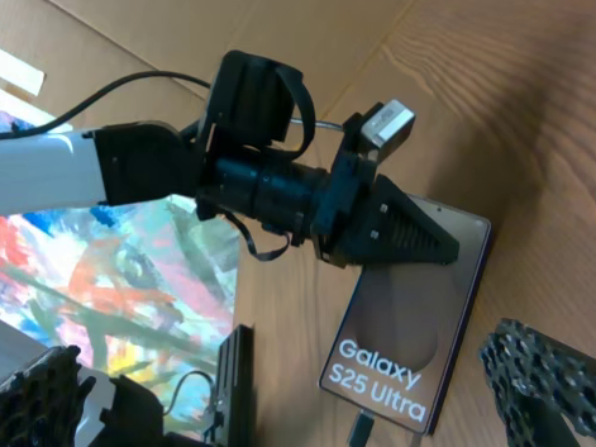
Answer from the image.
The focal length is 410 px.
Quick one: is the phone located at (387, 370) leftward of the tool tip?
no
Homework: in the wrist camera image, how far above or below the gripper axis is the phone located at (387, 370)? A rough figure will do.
About 15 cm down.
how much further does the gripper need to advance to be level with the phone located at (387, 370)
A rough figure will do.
Approximately 15 cm.
